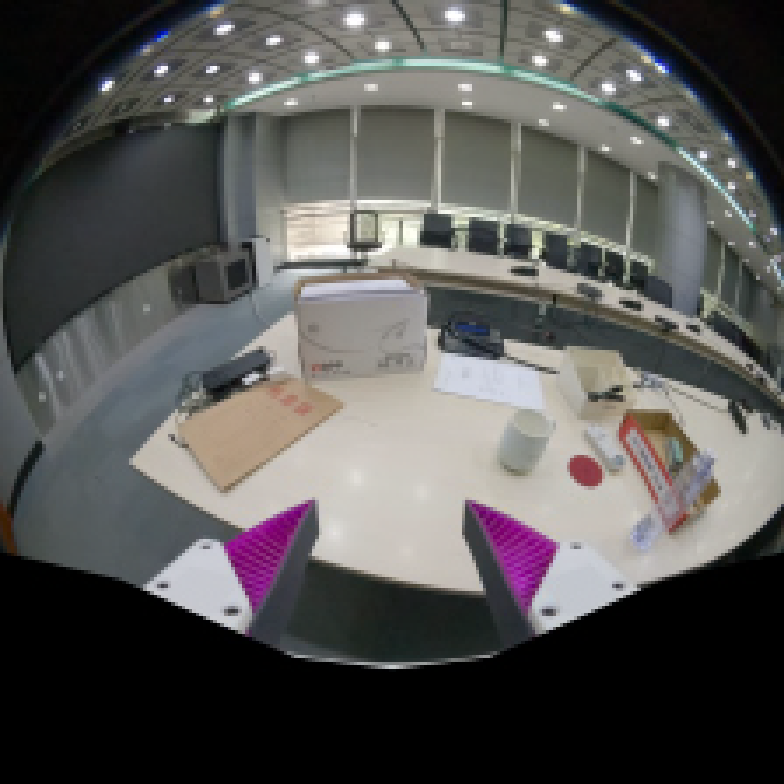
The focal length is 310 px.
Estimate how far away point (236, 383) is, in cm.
74.5
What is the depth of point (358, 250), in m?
4.534
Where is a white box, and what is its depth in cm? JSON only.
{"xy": [362, 330], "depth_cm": 71.6}
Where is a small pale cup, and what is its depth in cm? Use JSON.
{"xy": [523, 442], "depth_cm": 50.1}
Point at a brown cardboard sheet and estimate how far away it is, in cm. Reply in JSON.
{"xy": [253, 428], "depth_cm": 61.6}
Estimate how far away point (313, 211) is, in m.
4.452
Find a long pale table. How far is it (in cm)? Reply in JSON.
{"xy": [386, 474], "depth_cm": 54.4}
